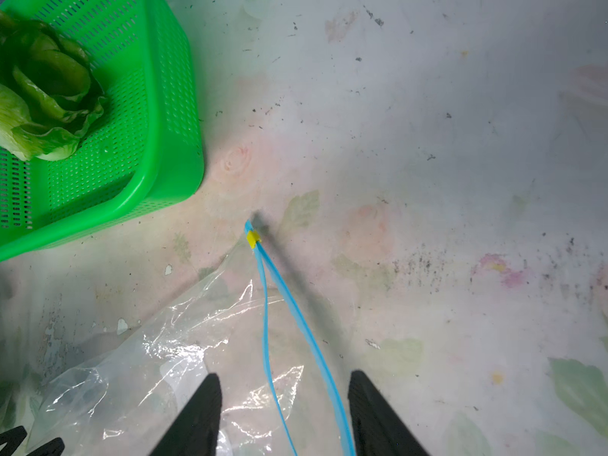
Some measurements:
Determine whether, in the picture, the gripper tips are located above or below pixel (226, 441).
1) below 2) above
2) above
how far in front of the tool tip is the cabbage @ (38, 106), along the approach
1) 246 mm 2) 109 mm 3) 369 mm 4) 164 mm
1) 246 mm
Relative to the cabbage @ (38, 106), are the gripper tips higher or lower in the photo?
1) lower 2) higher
1) lower
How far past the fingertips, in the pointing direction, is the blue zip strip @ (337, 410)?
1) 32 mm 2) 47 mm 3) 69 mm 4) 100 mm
3) 69 mm
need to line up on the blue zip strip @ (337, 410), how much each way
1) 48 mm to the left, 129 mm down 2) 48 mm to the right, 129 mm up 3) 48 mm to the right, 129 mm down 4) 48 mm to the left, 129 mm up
3) 48 mm to the right, 129 mm down
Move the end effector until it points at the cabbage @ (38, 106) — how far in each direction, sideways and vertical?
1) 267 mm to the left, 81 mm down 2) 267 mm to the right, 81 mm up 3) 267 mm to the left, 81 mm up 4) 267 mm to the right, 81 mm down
3) 267 mm to the left, 81 mm up
